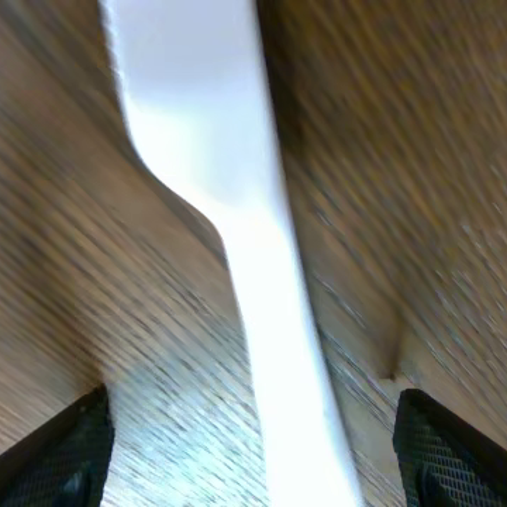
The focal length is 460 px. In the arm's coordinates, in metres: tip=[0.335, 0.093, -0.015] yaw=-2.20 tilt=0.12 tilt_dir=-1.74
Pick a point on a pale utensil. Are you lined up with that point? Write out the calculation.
Pale utensil: pixel (185, 42)
Spot straight below the gripper: (250, 404)
Offset right in the image ≈ -0.010 m
Offset up in the image ≈ 0.070 m
Image right, in the arm's axes = (cos(yaw), sin(yaw)) = (cos(-2.20), sin(-2.20)) = (-0.589, -0.808)
Image up, in the arm's axes = (-sin(yaw), cos(yaw)) = (0.808, -0.589)
Move = offset right · image right + offset up · image up = -0.010 · (-0.589, -0.808) + 0.070 · (0.808, -0.589) = (0.062, -0.033) m
Target = tip + move = (0.335, 0.093) + (0.062, -0.033) = (0.397, 0.060) m
Length of the move = √(0.062² + (-0.033)²) = 0.070 m
Lined up (within 0.02 m)? 0.070 ≥ 0.02, so no
